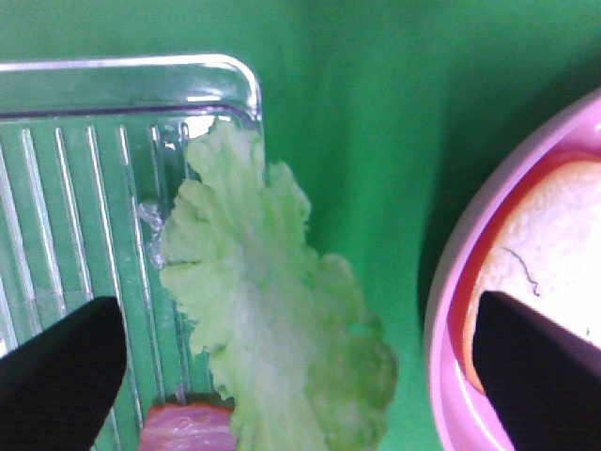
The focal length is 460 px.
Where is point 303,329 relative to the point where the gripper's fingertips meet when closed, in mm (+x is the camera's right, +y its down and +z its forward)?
(1, -3, -13)

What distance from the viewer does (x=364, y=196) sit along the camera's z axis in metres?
0.179

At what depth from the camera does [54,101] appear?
0.533ft

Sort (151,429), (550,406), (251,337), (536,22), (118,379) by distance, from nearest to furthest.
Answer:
(550,406) → (118,379) → (251,337) → (536,22) → (151,429)

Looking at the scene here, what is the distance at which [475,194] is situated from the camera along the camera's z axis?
0.164m

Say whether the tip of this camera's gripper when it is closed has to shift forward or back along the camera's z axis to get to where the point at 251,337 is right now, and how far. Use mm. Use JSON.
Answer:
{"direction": "forward", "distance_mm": 19}

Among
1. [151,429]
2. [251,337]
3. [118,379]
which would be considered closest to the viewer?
[118,379]

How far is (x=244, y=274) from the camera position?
0.138 metres

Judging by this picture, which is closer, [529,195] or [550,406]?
[550,406]

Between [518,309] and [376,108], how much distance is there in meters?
0.090

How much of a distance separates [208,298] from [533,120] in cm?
13.8

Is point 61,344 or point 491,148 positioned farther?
point 491,148

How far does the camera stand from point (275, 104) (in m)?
0.167

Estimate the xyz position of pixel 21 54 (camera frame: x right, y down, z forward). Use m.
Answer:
(-0.094, -0.051, 0.158)

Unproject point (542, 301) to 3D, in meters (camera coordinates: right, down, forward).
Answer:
(0.087, 0.034, 0.167)

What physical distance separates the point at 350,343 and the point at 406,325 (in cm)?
10.8

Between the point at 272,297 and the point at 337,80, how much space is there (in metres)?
0.086

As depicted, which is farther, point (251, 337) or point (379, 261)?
point (379, 261)

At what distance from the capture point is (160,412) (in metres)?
0.195

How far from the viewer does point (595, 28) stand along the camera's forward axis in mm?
166

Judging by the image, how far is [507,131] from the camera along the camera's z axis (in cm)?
17.4

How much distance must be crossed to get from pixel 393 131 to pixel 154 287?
0.111 m

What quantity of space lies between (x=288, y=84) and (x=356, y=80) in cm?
2.4

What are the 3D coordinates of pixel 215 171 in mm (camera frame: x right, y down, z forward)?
(-24, -10, 136)

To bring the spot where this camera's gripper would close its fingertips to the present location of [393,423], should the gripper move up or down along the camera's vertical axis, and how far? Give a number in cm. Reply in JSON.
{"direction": "down", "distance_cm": 6.6}

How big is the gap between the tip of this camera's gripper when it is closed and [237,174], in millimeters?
43

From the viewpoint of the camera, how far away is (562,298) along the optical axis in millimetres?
167
